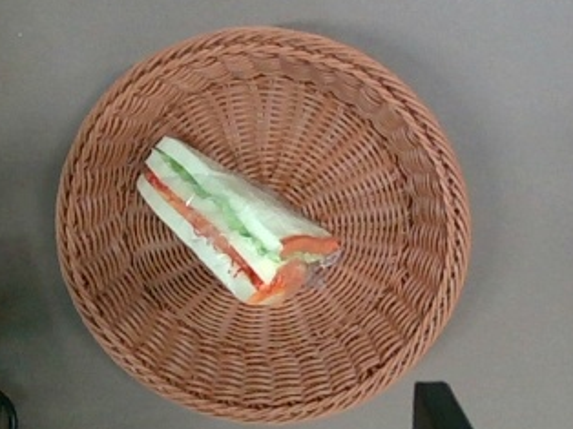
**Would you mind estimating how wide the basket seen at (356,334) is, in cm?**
29.3 cm.

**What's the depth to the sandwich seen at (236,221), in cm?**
45.6 cm.

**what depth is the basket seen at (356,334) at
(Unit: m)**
0.553 m.

